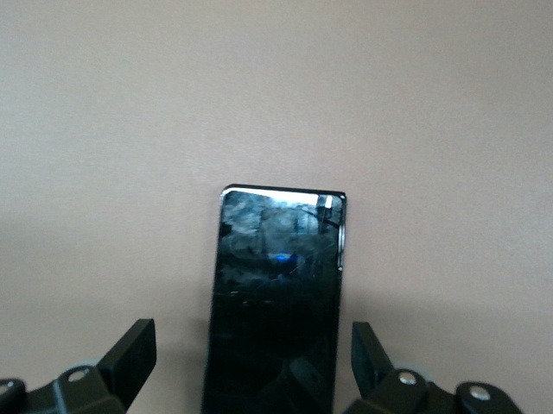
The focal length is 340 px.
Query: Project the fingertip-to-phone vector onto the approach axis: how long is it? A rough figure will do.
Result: about 2 centimetres
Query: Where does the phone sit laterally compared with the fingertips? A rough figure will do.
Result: 1 centimetre right
